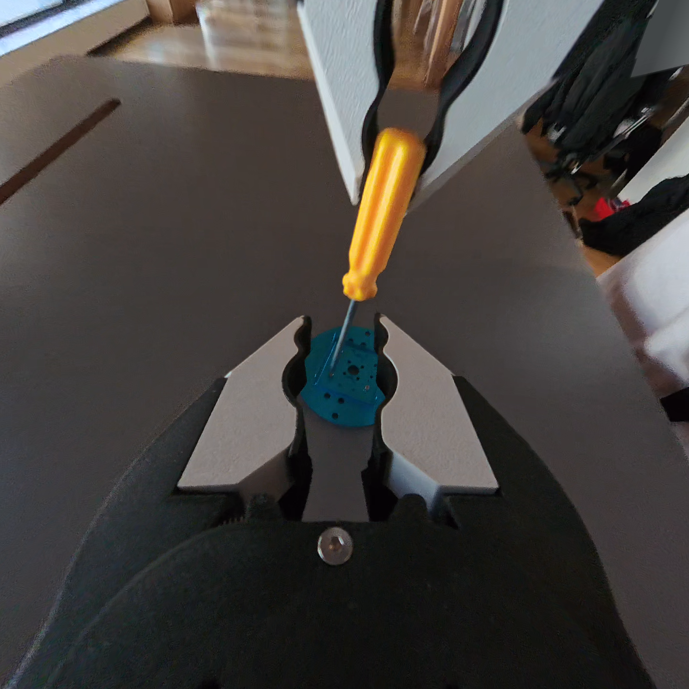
Operator: If you stretched a string from point x=92, y=420 straight to point x=356, y=95, how long would it be? (Unit: centimetres)
Robot: My estimate is 22.3 cm.
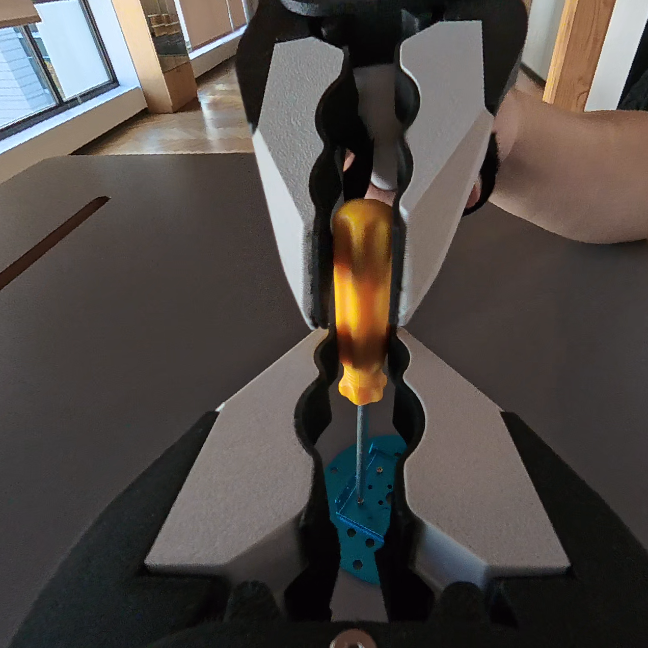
Operator: If you stretched a string from point x=185, y=363 straight to point x=644, y=311, how long would it be? (Unit: centimetres)
Robot: My estimate is 33.8 cm.
